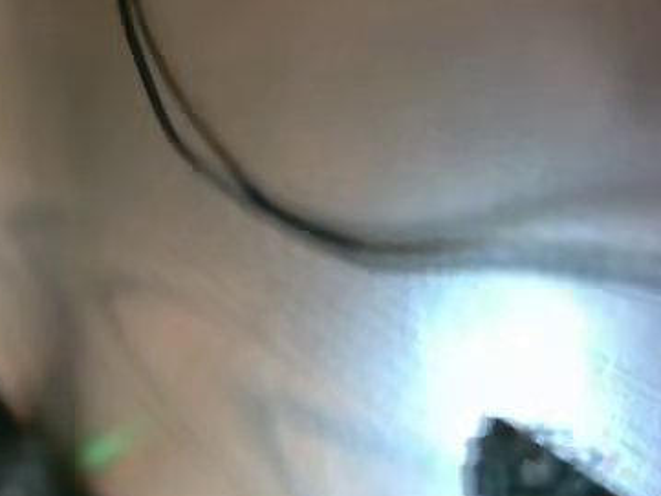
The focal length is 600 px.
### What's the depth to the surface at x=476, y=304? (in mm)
Depth: 193 mm.

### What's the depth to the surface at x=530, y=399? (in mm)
Depth: 190 mm.

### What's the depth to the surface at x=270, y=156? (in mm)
Depth: 227 mm.

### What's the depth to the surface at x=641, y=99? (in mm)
Depth: 158 mm.

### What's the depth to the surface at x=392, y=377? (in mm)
Depth: 217 mm.

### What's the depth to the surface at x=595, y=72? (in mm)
Depth: 162 mm.

